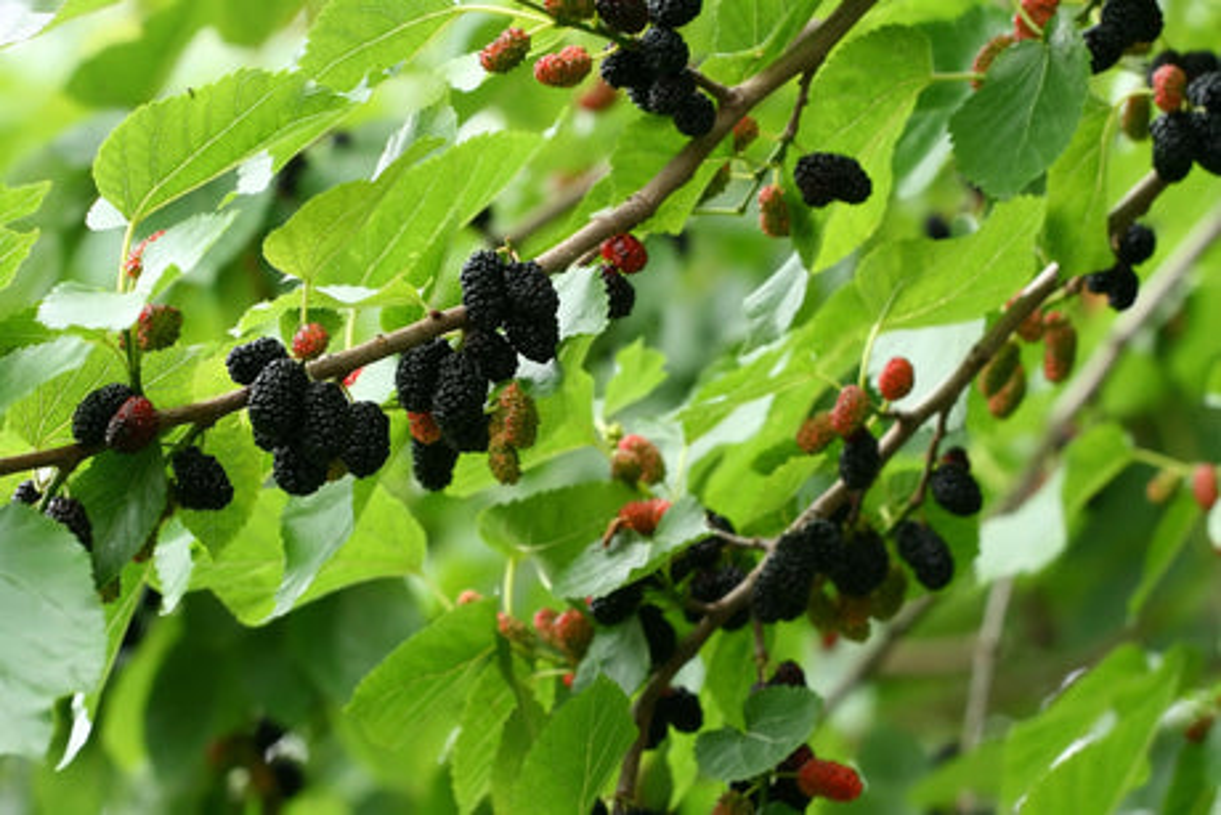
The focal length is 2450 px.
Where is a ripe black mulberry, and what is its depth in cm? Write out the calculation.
Location: (277, 402)
Opposite edges: (266, 447), (287, 359)
Apparent size = sqrt((287 - 266)**2 + (447 - 359)**2) = 90 px
Real size ~ 1.9 cm
Depth = focal length * real size / apparent size = 2450 * 1.9 / 90 = 51.7 cm
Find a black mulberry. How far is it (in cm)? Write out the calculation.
Location: (784, 580)
Opposite edges: (768, 622), (802, 534)
Apparent size = sqrt((802 - 768)**2 + (622 - 534)**2) = 94 px
Real size ~ 2.4 cm
Depth = focal length * real size / apparent size = 2450 * 2.4 / 94 = 62.6 cm
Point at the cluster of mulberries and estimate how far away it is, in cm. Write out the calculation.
Location: (306, 420)
Opposite edges: (229, 354), (370, 473)
Apparent size = sqrt((370 - 229)**2 + (473 - 354)**2) = 185 px
Real size ~ 3.9 cm
Depth = focal length * real size / apparent size = 2450 * 3.9 / 185 = 51.6 cm
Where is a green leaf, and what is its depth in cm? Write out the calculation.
Location: (205, 136)
Opposite edges: (96, 181), (338, 96)
Apparent size = sqrt((338 - 96)**2 + (181 - 96)**2) = 256 px
Real size ~ 5.6 cm
Depth = focal length * real size / apparent size = 2450 * 5.6 / 256 = 53.6 cm
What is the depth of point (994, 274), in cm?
63.7
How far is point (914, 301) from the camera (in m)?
0.649
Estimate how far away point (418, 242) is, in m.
0.588
